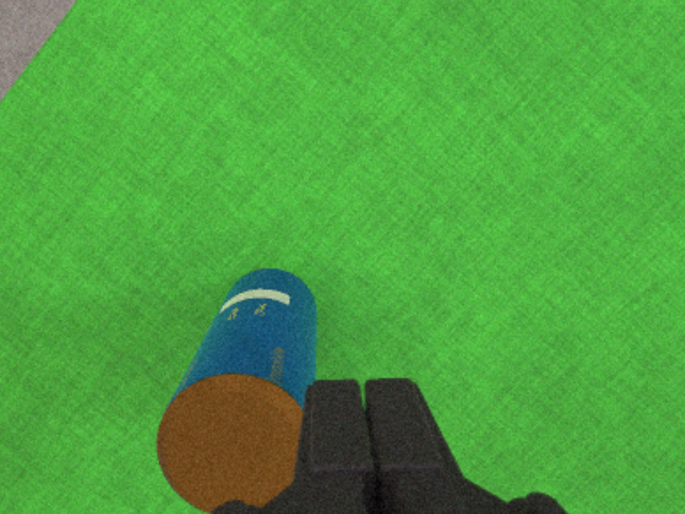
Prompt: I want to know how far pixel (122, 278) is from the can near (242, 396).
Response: ~16.0 cm

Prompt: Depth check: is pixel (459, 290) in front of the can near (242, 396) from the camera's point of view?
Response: No

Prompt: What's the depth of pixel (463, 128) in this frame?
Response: ~28.9 cm

